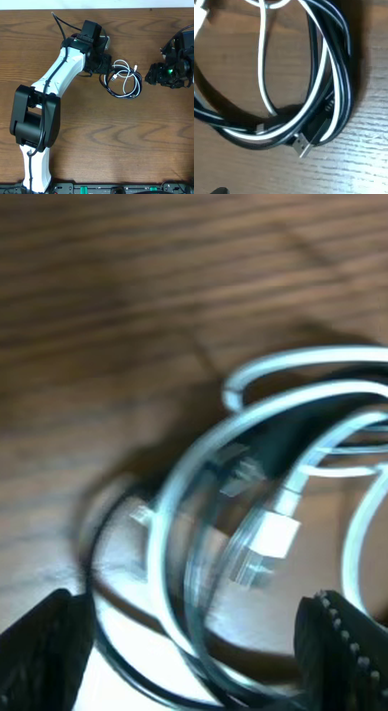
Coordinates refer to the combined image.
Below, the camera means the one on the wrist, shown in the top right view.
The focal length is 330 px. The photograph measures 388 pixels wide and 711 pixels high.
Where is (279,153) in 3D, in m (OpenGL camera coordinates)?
(-0.007, -0.040, -0.235)

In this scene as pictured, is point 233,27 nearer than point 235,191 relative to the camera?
Yes

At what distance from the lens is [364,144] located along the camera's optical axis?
0.657 ft

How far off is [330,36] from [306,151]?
8.2 centimetres

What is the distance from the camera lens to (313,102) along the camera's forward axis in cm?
19.6

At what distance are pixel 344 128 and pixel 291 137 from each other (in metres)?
0.035

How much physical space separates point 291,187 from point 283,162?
19 mm

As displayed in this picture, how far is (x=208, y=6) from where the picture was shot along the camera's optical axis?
23.6cm

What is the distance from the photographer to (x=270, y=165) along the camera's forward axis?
0.242m

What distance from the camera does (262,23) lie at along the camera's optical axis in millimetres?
210

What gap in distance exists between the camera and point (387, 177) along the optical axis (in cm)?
19.7

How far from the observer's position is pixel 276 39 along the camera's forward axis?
0.214 m

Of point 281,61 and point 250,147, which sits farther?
point 250,147

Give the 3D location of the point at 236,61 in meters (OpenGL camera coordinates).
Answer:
(-0.037, 0.025, -0.235)

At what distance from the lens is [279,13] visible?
8.22 inches

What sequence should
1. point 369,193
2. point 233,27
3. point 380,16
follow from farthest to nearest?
point 233,27
point 369,193
point 380,16

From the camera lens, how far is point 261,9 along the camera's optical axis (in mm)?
203

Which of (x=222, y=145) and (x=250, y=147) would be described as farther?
(x=222, y=145)

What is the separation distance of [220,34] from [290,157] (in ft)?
0.321

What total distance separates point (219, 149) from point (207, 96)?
0.141 feet

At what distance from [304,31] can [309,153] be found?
0.267 ft

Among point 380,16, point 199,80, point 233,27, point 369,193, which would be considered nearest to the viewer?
point 380,16

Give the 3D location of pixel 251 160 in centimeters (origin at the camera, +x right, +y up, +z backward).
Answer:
(-2.8, -4.7, -25.0)
